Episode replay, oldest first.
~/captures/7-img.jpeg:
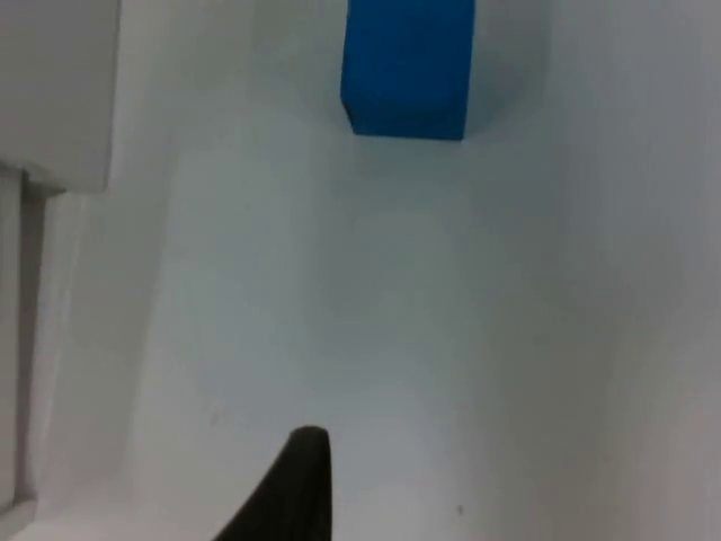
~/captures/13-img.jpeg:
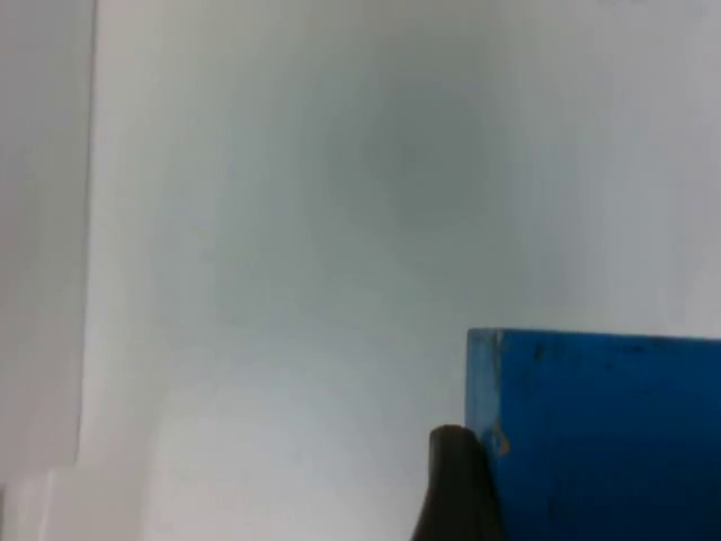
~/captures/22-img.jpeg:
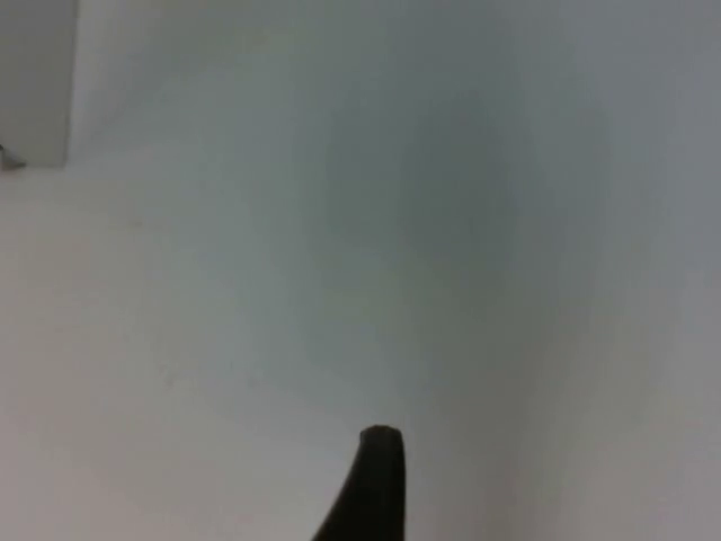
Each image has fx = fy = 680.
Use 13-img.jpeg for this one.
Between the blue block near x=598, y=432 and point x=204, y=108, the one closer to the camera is the blue block near x=598, y=432.
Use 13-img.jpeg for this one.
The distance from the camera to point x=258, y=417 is 27.7 centimetres.
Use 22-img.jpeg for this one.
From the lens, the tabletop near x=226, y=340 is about 32.8 centimetres away.
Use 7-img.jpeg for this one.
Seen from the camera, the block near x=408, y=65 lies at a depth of 24.8 centimetres.
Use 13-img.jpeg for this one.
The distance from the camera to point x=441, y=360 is 27.8 centimetres.
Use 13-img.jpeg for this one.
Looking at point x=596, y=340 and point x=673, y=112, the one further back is point x=673, y=112.
